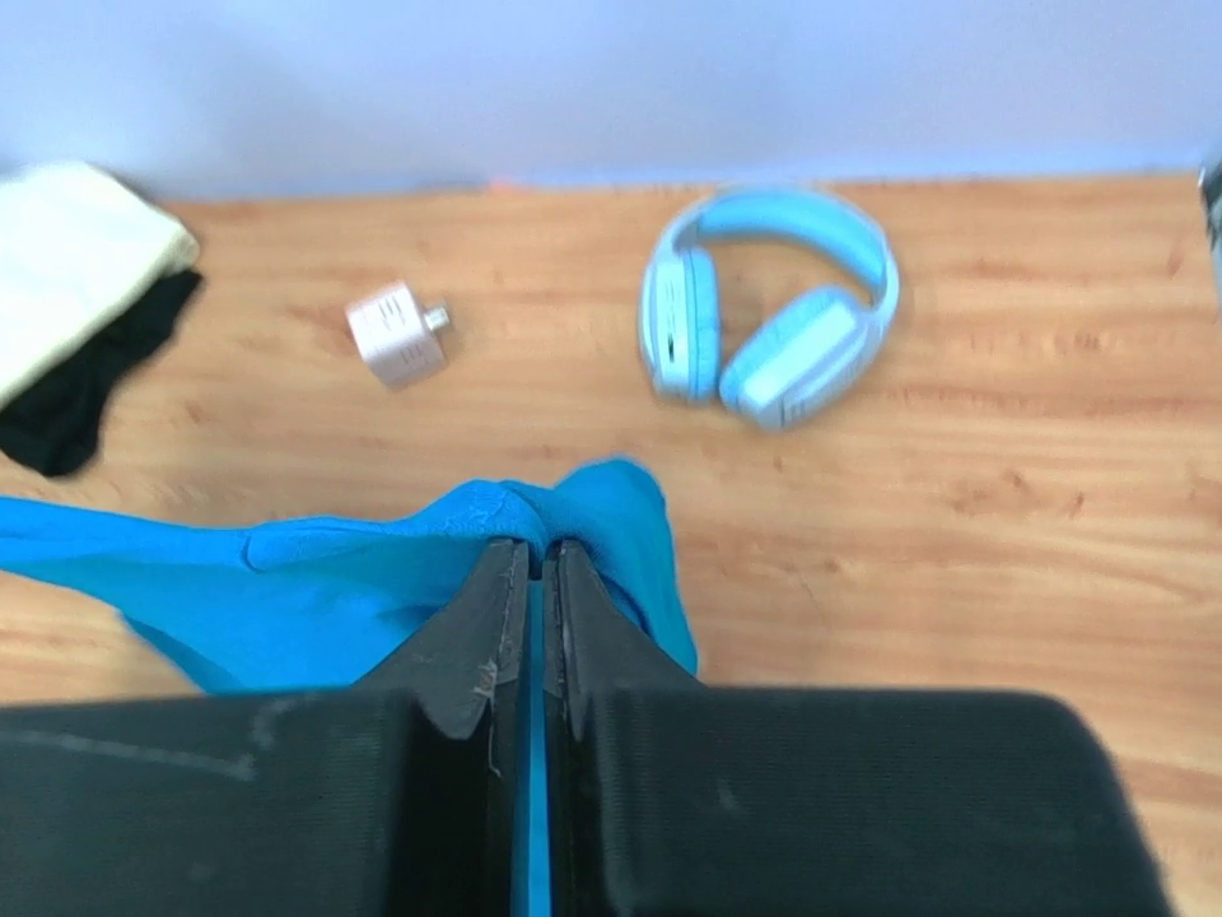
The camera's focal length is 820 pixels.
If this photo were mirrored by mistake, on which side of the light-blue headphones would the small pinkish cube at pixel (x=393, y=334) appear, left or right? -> right
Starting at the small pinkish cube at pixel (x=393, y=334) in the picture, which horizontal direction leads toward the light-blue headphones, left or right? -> right
